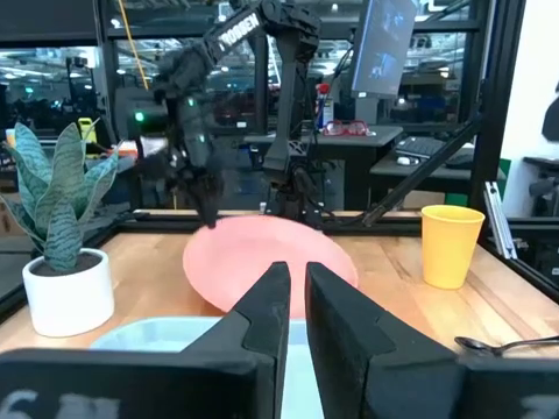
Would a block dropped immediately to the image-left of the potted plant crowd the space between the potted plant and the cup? no
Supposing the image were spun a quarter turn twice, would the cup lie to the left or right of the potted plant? left
